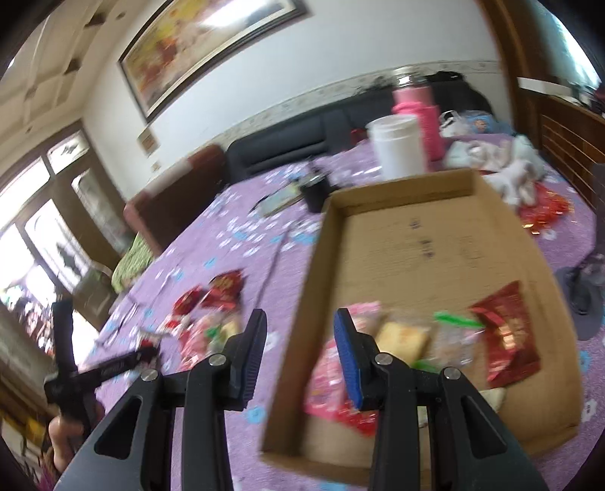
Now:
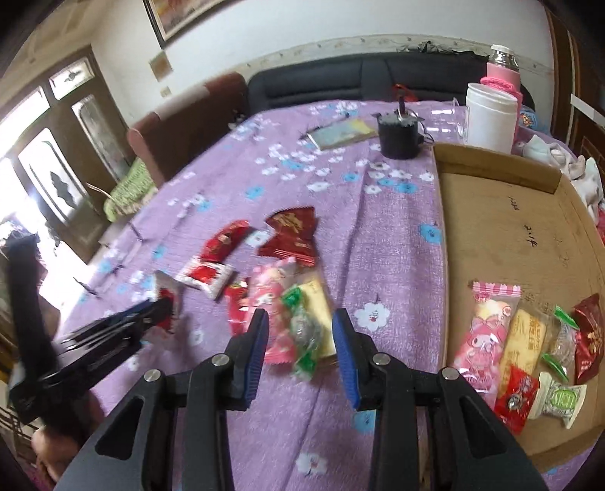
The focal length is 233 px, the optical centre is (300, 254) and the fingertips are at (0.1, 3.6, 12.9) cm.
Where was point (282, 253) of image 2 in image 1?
[217, 304]
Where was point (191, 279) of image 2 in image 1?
[165, 329]
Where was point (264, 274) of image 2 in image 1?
[201, 319]
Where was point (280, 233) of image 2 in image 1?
[212, 291]
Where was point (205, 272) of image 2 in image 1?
[173, 323]
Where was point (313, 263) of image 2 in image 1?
[233, 309]
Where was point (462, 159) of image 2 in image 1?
[360, 200]
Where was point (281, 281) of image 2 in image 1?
[209, 322]
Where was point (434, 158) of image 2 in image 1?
[329, 208]
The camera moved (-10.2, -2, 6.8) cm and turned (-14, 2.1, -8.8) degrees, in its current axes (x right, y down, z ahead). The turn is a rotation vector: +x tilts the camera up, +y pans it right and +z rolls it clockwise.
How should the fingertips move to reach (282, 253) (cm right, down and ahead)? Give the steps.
In image 1: (217, 304)
Lens distortion: too large to triangulate
Depth by eye ≈ 20.0 cm
Right of the camera = (x − centre x) × depth / focal length = (282 − 300) × 20.0 / 233 = -1.5 cm
Down from the camera = (y − centre y) × depth / focal length = (253 − 254) × 20.0 / 233 = -0.1 cm
From the fingertips = (right, down, depth) − fingertips = (-1.5, -0.1, 20.0) − (0.1, 3.6, 12.9) = (-1.6, -3.7, 7.1) cm
Would the fingertips close on that exact spot? no
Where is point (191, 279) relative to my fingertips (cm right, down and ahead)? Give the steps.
In image 1: (165, 329)
Lens distortion: too large to triangulate
Depth by eye ≈ 22.1 cm
Right of the camera ≈ -11.3 cm
Down from the camera ≈ 2.6 cm
From the fingertips = (right, down, depth) − fingertips = (-11.3, 2.6, 22.1) − (0.1, 3.6, 12.9) = (-11.4, -1.0, 9.2) cm
Would the fingertips close on that exact spot? no
